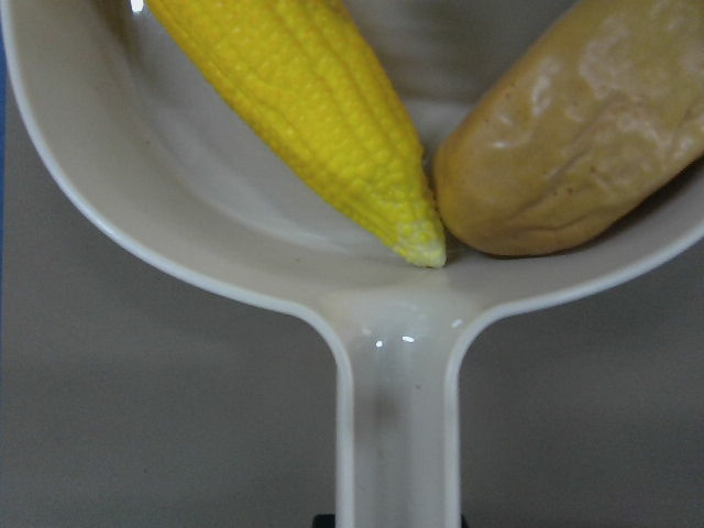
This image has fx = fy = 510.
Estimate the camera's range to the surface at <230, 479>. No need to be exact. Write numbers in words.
Twenty-one centimetres.
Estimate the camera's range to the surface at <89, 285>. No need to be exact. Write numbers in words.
Twenty centimetres.
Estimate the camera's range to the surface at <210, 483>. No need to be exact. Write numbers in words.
Twenty-one centimetres.
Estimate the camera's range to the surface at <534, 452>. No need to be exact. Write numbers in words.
Twenty-one centimetres.
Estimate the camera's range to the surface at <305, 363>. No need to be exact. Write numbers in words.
Twenty centimetres.
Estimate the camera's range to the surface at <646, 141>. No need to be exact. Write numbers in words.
Fourteen centimetres.
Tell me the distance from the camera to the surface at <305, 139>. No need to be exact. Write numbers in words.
Sixteen centimetres.
